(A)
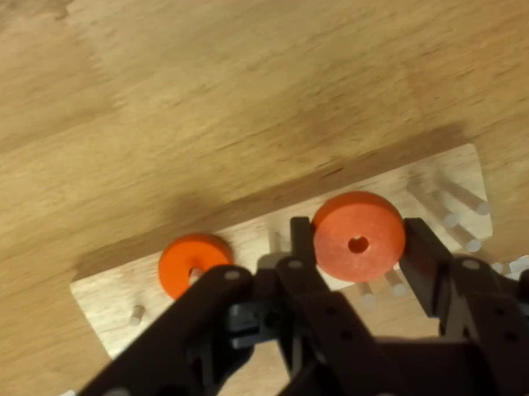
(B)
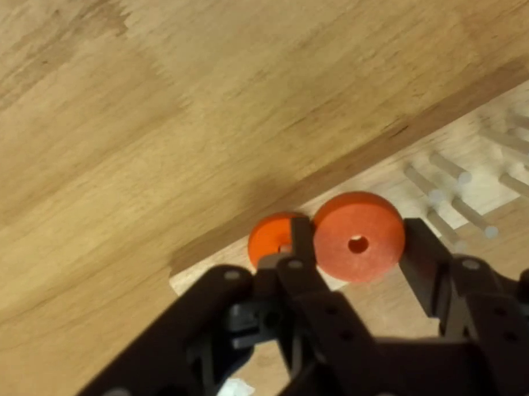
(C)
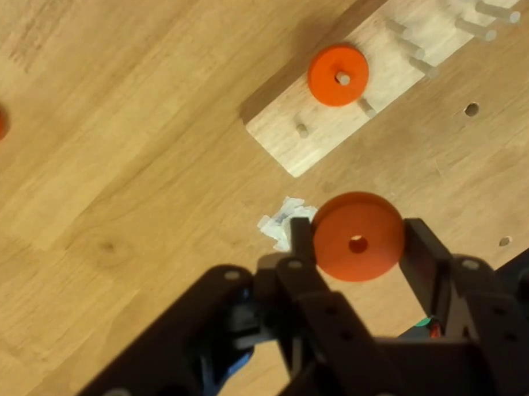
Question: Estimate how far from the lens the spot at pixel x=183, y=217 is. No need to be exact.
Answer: ~32 centimeters

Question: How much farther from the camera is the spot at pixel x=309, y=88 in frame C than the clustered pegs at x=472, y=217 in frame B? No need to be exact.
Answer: 7 centimeters

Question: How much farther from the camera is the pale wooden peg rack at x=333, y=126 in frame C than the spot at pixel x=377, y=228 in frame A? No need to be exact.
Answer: 12 centimeters

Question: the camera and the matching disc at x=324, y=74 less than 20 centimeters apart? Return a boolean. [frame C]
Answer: False

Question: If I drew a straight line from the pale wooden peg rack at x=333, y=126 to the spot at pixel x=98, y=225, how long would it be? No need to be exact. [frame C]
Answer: ~18 centimeters

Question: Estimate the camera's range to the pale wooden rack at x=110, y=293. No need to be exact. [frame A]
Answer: ~22 centimeters

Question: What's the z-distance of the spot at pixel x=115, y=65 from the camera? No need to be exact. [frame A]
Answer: ~20 centimeters

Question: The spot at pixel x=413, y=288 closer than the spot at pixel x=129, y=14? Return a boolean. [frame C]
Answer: True

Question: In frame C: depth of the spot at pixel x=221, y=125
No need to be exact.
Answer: ~28 centimeters

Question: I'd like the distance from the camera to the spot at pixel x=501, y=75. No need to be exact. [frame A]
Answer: ~20 centimeters

